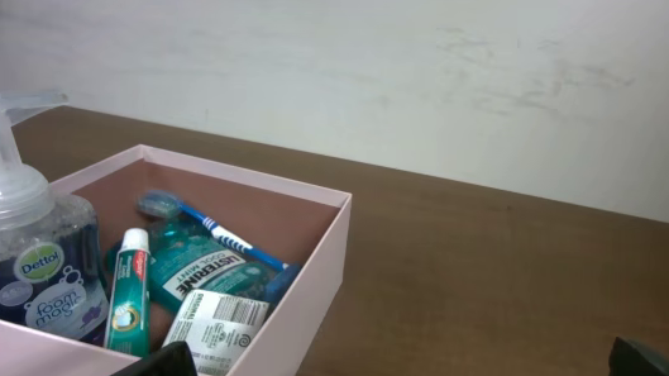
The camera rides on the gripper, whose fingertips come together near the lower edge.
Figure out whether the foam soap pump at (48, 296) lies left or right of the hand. left
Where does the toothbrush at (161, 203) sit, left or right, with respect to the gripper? left
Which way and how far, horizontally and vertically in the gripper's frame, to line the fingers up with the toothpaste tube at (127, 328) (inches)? 6.8 inches to the left and 4.2 inches down
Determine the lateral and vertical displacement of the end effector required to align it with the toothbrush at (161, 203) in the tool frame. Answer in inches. 8.0 inches to the left and 2.7 inches down
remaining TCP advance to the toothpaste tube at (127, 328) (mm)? 136 millimeters
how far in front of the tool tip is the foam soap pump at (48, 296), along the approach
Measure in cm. 12.1 centimeters
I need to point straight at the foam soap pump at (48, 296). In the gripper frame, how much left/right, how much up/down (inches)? 7.9 inches to the left and 2.8 inches down
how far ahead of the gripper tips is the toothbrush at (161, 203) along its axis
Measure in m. 0.253 meters
